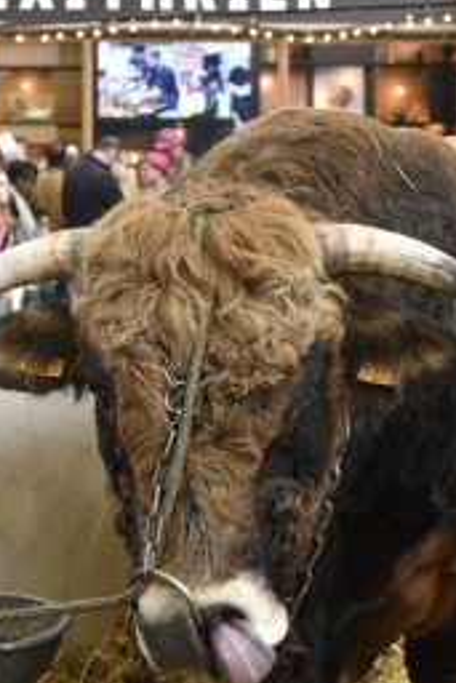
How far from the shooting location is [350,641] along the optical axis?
2680mm

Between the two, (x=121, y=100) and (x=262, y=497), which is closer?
(x=262, y=497)

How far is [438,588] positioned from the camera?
2871 mm

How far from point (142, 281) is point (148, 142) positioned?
13745 mm

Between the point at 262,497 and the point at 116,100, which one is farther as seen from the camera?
the point at 116,100

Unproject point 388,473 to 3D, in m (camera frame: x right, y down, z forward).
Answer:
(0.29, 0.24, 2.49)

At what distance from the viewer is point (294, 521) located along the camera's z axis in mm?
2053

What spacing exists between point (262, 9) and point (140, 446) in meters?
12.8

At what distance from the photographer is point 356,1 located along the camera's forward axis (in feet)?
46.9

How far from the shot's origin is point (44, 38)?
1543 cm

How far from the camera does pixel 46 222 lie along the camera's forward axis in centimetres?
1019

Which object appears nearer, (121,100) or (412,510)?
(412,510)

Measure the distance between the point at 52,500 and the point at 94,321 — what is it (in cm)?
148

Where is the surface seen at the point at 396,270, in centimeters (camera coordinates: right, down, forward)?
(27, -12, 217)

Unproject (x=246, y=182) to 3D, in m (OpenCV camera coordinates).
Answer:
(0.04, -0.30, 2.47)

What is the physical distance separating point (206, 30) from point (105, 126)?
1689 millimetres

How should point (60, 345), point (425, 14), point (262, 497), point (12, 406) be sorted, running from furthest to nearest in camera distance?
point (425, 14), point (12, 406), point (60, 345), point (262, 497)

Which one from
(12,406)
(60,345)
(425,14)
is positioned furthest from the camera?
(425,14)

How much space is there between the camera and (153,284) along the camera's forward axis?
2082 millimetres

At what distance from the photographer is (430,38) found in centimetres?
1576

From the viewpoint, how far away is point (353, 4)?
47.0 feet

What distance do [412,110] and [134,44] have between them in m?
3.96

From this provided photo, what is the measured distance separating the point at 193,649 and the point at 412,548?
0.92 metres
